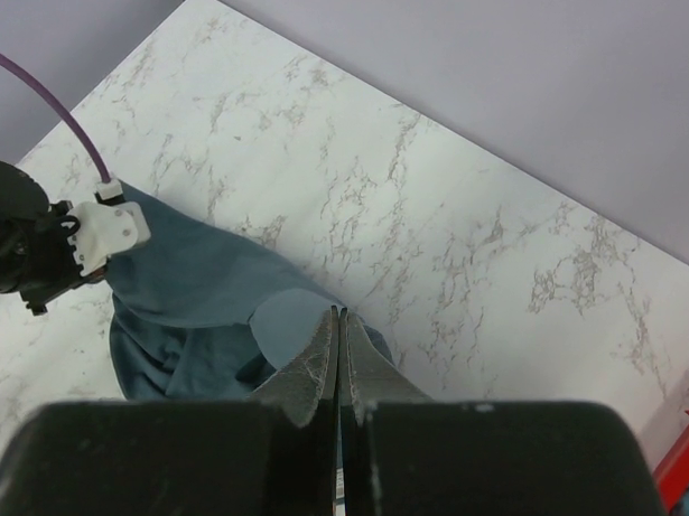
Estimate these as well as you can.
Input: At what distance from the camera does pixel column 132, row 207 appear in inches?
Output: 15.9 inches
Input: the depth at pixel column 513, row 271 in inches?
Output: 19.0 inches
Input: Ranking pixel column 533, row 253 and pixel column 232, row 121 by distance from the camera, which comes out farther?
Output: pixel column 232, row 121
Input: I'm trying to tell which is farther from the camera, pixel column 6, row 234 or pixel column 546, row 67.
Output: pixel column 546, row 67
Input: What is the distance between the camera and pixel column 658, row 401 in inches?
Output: 16.3 inches
